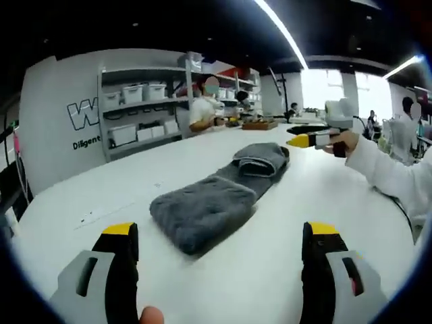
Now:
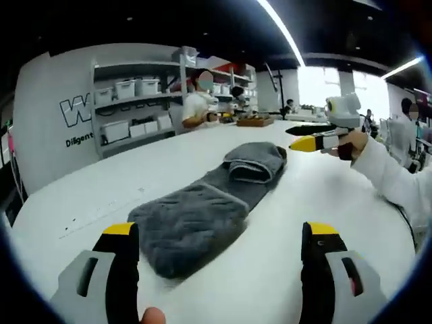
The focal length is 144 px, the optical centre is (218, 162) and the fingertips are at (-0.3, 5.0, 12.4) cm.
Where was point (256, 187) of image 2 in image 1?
[262, 180]
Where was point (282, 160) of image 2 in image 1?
[285, 158]
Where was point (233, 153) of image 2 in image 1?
[242, 152]
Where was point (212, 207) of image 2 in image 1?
[226, 194]
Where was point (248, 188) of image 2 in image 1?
[255, 181]
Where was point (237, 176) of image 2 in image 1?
[246, 171]
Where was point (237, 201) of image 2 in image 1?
[247, 190]
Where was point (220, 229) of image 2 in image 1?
[233, 211]
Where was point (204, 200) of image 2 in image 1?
[218, 189]
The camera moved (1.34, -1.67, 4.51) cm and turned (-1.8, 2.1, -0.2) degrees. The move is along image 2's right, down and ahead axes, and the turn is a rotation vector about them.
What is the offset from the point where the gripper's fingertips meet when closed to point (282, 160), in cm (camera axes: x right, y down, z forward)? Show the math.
In image 1: (285, 158)
Lens distortion: small
Corrected for the turn = (285, 158) rotated by (1.8, -2.1, 0.2) degrees = (279, 154)
Parallax in y = 154 - 160 = -6 px, too small to triangulate
Depth ~ 32.9 cm
Right of the camera ~ 15.7 cm
Down from the camera ~ -0.5 cm
Offset = (right, down, depth) - fingertips = (15.7, -0.5, 32.9) - (-0.3, 5.0, 12.4) = (16.0, -5.5, 20.5) cm
Would closing now pinch that exact spot? no
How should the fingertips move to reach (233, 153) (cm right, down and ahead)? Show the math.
In image 1: (242, 152)
Lens distortion: small
Corrected for the turn = (242, 152) rotated by (1.8, -2.1, 0.2) degrees = (237, 148)
Parallax in y = 148 - 153 = -5 px, too small to triangulate
Depth ~ 34.0 cm
Right of the camera = (x - centre x) * depth / focal length = (233 - 218) * 34.0 / 144 = 3.5 cm
Down from the camera = (y - centre y) * depth / focal length = (153 - 162) * 34.0 / 144 = -2.1 cm
Offset = (right, down, depth) - fingertips = (3.5, -2.1, 34.0) - (-0.3, 5.0, 12.4) = (3.8, -7.1, 21.6) cm
Would closing now pinch that exact spot? no
